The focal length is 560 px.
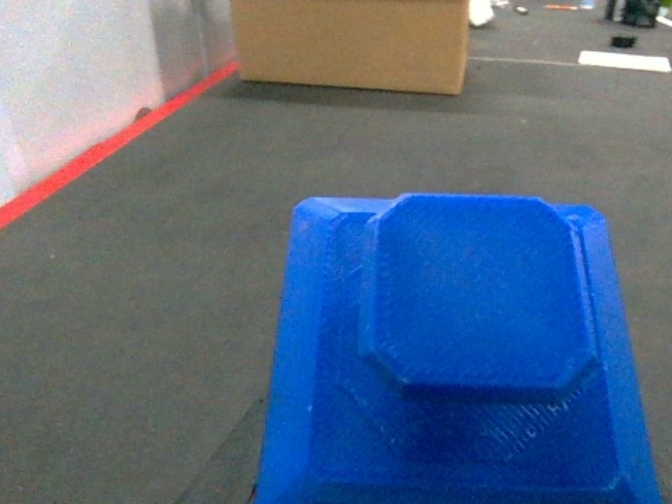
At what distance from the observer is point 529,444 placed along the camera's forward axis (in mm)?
61

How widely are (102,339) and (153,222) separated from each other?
213 mm

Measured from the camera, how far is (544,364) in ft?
0.211

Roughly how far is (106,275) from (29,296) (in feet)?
0.222

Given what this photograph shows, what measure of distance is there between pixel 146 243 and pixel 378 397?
60.8 centimetres

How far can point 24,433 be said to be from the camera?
0.403 metres

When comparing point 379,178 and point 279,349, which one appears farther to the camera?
point 379,178

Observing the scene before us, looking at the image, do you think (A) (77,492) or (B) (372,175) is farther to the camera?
(B) (372,175)

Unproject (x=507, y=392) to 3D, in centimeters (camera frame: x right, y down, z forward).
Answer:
(2.0, 1.7, 6.5)

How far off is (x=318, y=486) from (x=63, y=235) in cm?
66.5

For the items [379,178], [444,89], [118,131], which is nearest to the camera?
[379,178]

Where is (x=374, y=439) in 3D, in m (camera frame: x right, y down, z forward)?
(0.004, 0.021, 0.063)

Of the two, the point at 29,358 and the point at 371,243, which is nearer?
the point at 371,243

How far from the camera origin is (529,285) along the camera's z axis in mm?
64

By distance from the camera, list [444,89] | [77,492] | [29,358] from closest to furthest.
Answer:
[77,492] → [29,358] → [444,89]

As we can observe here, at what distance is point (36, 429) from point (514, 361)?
1.402ft

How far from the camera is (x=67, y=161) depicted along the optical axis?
859 mm

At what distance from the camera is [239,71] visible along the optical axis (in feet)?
3.937

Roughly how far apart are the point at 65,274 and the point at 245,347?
0.753 ft

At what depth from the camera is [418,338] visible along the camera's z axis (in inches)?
2.40

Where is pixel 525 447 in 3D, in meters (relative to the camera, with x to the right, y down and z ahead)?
(0.021, 0.022, 0.061)

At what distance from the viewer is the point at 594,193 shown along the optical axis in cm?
72.5

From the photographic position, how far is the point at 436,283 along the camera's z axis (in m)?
0.064
